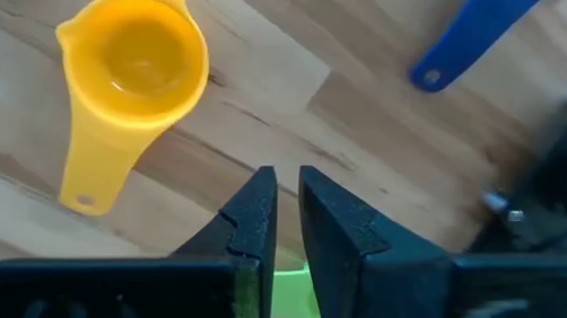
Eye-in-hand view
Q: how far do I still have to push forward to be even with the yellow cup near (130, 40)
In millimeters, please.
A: 117 millimeters
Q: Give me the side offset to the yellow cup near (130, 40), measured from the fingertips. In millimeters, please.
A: 83 millimeters to the left
